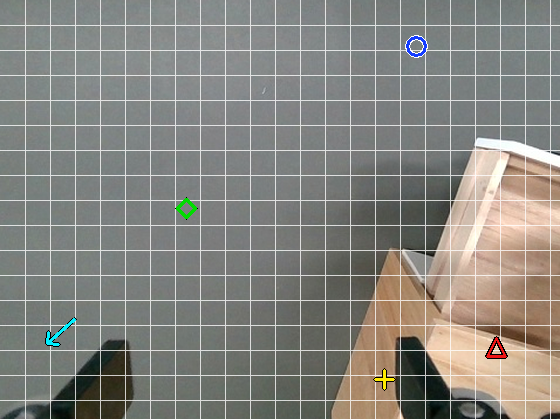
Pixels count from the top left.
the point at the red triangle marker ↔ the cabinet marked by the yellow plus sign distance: 0.127 m
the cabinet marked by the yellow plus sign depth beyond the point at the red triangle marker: 0.084 m
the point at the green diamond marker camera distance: 0.588 m
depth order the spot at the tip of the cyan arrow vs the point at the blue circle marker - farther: the spot at the tip of the cyan arrow
